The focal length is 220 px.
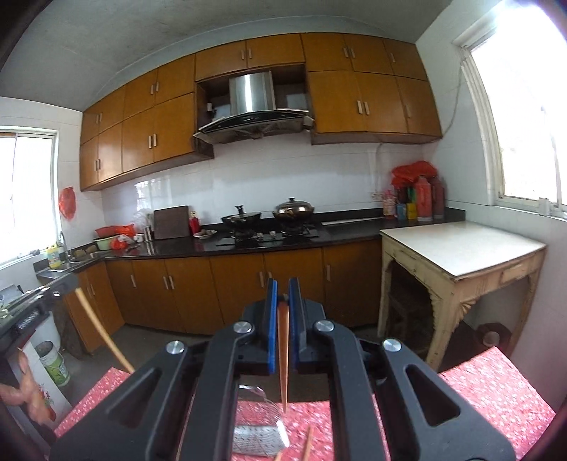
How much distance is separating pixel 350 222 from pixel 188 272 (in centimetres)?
132.0

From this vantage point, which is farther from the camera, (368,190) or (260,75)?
(368,190)

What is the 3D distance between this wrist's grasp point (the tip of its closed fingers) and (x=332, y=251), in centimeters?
125.5

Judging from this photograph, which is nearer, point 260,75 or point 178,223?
point 260,75

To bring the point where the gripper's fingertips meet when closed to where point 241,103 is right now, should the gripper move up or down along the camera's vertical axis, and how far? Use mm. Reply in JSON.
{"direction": "up", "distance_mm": 1006}

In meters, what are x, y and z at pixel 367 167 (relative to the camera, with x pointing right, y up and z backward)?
(0.747, 0.560, -1.767)

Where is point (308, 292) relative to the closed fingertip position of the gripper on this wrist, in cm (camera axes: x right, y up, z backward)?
(17.0, -36.5, -127.2)

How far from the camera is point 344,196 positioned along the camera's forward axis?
1823mm

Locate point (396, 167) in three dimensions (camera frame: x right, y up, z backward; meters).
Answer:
(1.044, 0.588, -1.746)

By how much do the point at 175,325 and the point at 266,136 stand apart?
70.64 inches

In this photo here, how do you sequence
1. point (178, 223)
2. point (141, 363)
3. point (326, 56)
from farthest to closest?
point (178, 223), point (326, 56), point (141, 363)

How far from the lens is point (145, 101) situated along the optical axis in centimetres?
139.2

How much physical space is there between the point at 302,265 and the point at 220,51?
181.4 cm

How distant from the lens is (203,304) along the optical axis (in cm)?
146.7

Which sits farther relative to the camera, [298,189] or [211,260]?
[298,189]

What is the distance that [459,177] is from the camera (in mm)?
1233

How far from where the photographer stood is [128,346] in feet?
4.262

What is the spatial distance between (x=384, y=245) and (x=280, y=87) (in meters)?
1.592

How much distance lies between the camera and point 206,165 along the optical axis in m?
1.845

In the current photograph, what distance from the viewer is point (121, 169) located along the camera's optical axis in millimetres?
1519

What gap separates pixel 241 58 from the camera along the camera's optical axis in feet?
4.277

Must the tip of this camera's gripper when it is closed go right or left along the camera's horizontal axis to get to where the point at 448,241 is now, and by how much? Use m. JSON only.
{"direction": "right", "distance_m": 0.807}

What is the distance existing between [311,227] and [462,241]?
3.760ft

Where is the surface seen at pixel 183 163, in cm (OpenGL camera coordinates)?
(-89.0, 60.8, -173.9)

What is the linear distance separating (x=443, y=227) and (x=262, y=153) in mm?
1533

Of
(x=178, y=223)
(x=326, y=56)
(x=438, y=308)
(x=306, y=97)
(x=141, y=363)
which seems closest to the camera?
(x=438, y=308)

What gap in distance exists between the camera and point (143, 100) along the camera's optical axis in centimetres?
139.1
